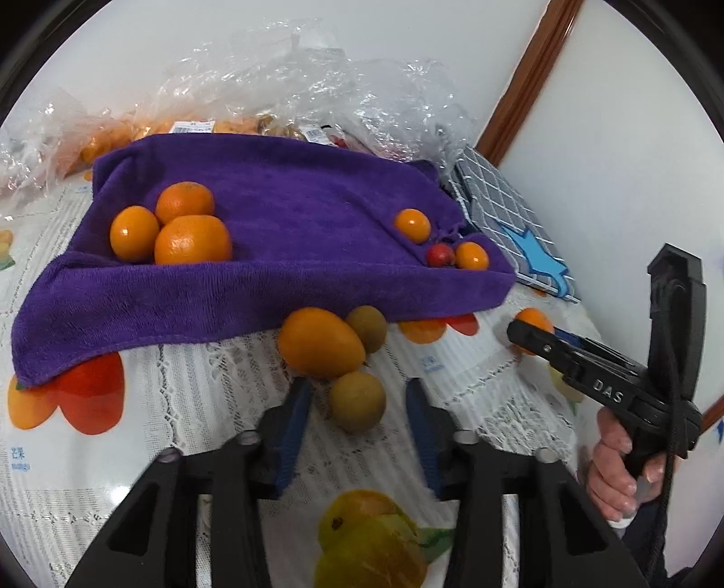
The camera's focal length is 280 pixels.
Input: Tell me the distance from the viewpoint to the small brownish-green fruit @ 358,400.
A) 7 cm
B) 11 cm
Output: B) 11 cm
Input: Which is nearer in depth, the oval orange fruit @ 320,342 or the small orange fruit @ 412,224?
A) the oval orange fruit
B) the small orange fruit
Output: A) the oval orange fruit
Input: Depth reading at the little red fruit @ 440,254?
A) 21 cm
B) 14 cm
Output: A) 21 cm
